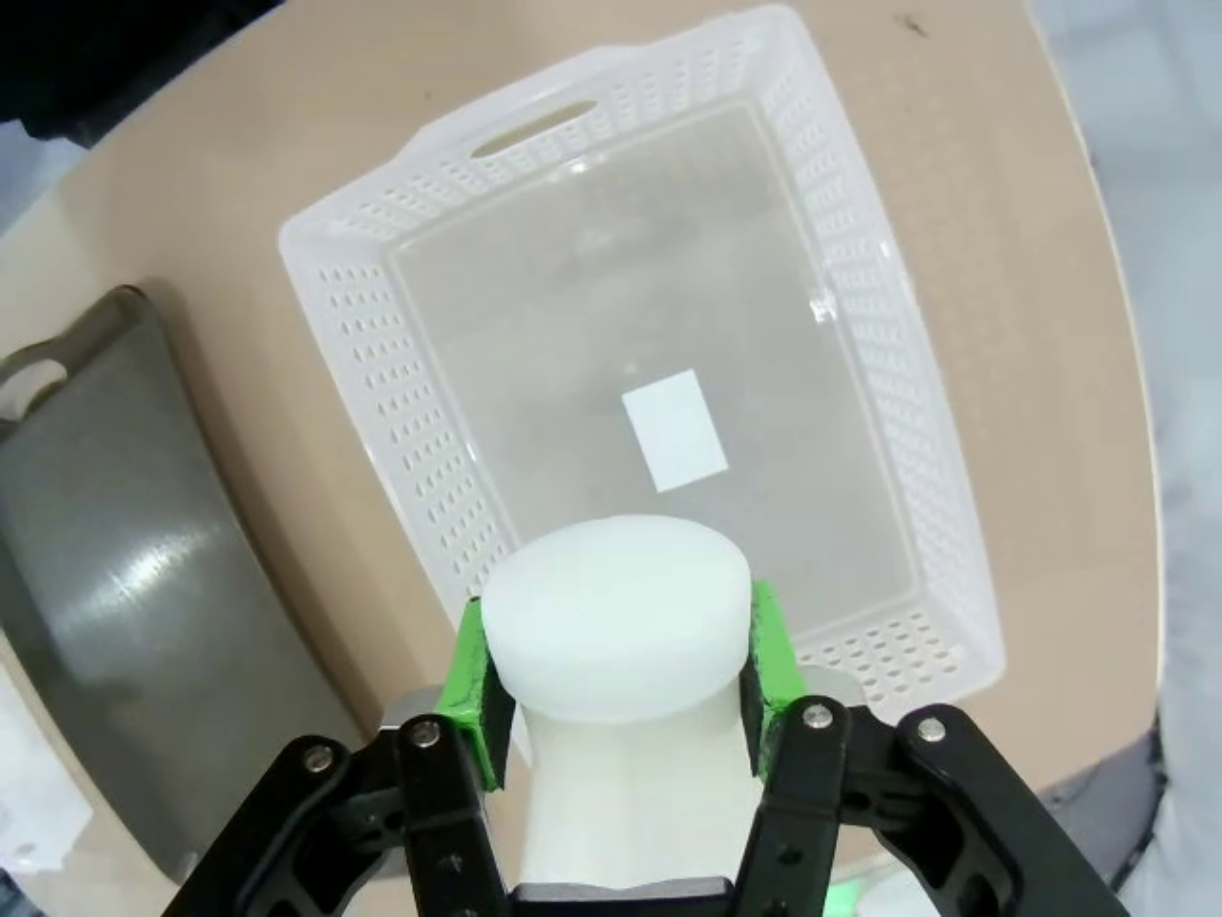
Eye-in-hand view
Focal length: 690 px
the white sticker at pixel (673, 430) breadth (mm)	36
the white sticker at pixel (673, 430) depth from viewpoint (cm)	32
